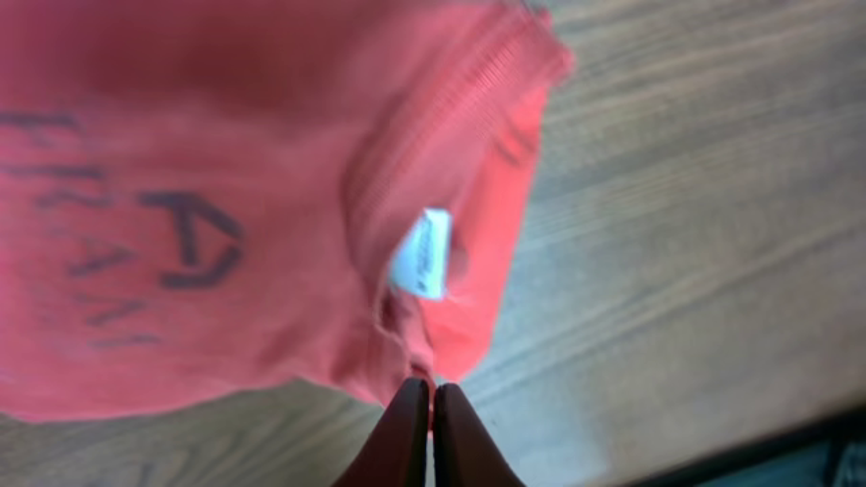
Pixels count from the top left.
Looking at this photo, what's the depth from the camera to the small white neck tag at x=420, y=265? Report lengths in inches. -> Approximately 5.8 inches.
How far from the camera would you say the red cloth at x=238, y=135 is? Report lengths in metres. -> About 0.129 metres from the camera.
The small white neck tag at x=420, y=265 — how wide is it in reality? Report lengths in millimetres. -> About 17 millimetres.
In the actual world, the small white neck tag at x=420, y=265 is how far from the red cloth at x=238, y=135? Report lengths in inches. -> Straight line: 2.7 inches.
